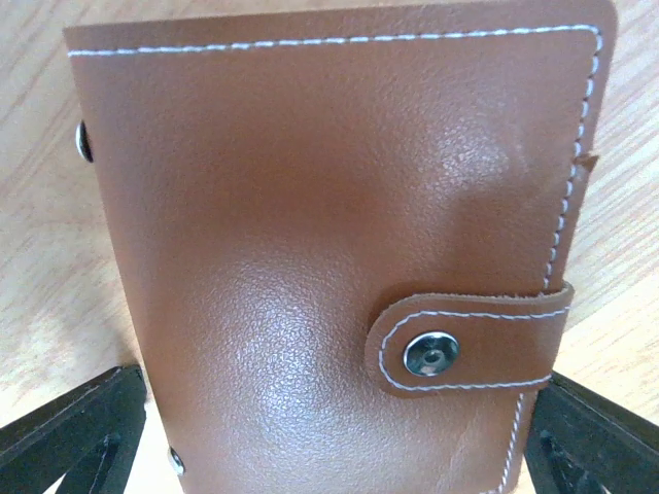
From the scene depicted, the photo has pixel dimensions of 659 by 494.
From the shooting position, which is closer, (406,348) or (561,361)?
(406,348)

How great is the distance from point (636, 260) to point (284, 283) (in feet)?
0.26

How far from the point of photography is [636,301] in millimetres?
95

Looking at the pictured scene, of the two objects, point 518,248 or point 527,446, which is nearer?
point 518,248

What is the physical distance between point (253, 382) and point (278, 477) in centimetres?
2.5

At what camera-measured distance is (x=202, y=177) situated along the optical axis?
60 mm

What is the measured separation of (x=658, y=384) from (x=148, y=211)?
131 millimetres

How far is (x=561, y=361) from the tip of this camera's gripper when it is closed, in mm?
59

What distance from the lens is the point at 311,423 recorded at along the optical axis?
7.6cm

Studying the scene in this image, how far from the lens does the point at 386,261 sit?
6.4cm

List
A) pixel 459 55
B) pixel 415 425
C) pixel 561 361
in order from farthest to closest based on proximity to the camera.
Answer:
pixel 561 361 > pixel 415 425 > pixel 459 55

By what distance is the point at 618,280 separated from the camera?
9.1 centimetres

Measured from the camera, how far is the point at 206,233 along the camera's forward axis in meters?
0.06

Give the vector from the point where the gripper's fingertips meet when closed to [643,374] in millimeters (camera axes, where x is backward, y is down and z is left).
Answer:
(-10, 0, -82)

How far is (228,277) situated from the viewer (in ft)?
0.22

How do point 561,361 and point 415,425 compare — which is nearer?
point 415,425

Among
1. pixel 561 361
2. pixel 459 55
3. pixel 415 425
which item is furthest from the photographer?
pixel 561 361

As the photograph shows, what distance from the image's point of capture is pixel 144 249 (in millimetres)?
68

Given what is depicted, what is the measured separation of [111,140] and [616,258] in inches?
4.03

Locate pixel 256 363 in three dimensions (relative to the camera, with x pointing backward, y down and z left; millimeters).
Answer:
(-72, 21, 12)

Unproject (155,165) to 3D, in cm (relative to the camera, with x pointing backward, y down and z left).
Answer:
(-6.0, -1.2, 2.5)

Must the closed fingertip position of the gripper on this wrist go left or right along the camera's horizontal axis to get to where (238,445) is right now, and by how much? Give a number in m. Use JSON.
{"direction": "left", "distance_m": 0.018}

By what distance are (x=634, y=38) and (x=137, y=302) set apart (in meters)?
0.10

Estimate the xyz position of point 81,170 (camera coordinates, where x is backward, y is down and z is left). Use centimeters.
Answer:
(-7.3, -1.3, 4.4)

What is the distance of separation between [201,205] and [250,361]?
0.03 meters

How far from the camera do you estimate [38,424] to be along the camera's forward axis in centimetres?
6.4
